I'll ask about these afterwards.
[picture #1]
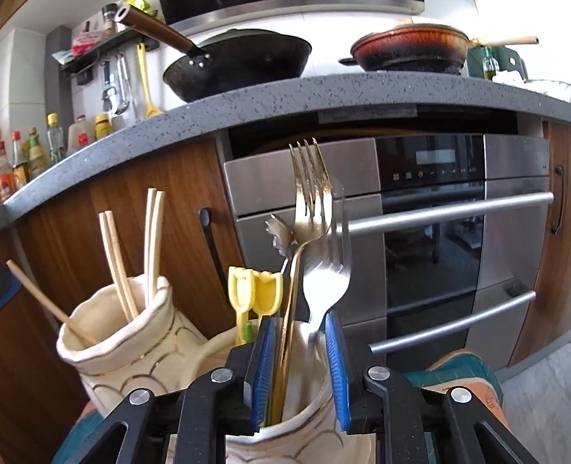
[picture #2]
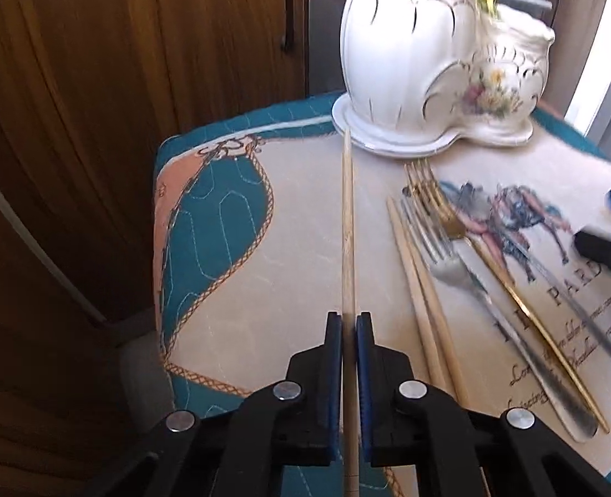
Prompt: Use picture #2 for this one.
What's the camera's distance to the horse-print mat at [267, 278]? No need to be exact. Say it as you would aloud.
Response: Nineteen centimetres.

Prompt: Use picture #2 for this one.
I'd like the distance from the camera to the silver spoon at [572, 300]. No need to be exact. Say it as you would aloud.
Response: Seventeen centimetres.

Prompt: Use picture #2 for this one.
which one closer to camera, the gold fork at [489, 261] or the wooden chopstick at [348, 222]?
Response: The wooden chopstick.

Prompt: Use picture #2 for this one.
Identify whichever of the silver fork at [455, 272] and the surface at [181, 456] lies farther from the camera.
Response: The silver fork at [455, 272].

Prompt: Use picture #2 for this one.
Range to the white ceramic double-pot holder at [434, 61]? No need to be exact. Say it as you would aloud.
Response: Seventeen centimetres.

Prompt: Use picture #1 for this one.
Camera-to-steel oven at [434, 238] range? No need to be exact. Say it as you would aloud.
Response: Thirty-nine centimetres.

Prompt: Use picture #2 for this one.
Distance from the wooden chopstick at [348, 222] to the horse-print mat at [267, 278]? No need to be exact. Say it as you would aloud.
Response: Six centimetres.

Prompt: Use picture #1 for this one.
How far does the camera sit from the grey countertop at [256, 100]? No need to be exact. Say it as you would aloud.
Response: Thirty centimetres.

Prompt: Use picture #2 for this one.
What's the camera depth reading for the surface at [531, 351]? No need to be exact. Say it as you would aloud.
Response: Fifteen centimetres.

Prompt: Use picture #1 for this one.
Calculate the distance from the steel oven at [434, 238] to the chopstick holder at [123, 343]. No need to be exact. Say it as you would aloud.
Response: Forty-two centimetres.

